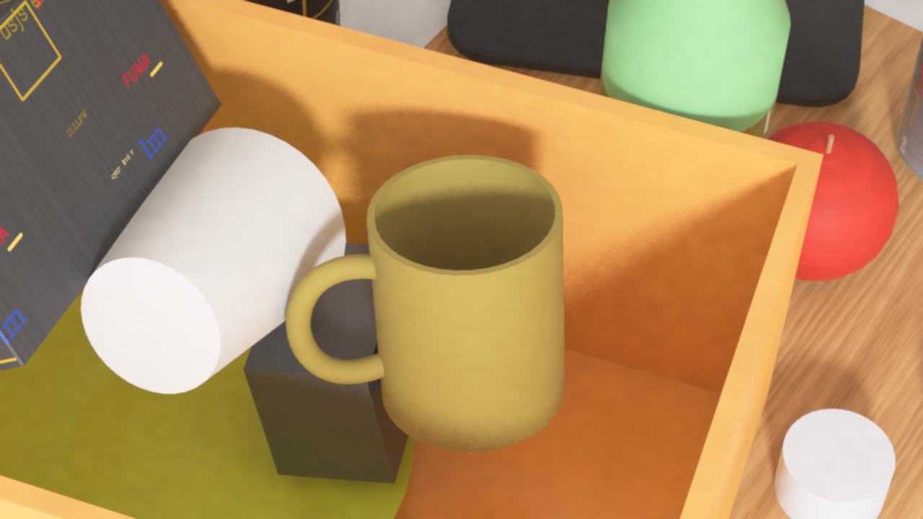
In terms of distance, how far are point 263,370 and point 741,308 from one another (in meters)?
0.214

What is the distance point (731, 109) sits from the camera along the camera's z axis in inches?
34.44

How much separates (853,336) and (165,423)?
1.077 feet

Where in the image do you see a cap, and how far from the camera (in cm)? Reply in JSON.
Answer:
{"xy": [834, 467], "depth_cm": 93.2}

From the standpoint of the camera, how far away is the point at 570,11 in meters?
1.131

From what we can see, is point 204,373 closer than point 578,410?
Yes

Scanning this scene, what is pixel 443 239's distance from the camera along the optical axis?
0.882 meters

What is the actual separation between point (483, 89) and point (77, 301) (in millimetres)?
237

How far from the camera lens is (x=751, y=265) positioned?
0.910 metres

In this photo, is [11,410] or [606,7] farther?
[606,7]

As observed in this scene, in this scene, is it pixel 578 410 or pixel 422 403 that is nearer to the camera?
pixel 422 403

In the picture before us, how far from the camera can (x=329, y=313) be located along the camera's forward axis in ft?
2.950

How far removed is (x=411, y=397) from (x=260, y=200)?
100 mm

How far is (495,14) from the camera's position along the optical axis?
3.705ft

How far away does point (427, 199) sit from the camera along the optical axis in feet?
2.840

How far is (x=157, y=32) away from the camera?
0.874m

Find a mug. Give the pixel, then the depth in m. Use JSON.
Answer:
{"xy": [456, 325], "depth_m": 0.816}

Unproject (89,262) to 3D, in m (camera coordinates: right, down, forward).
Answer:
(-0.143, 0.001, 0.813)

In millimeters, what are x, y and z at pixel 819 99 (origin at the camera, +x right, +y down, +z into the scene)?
(186, -83, 1098)
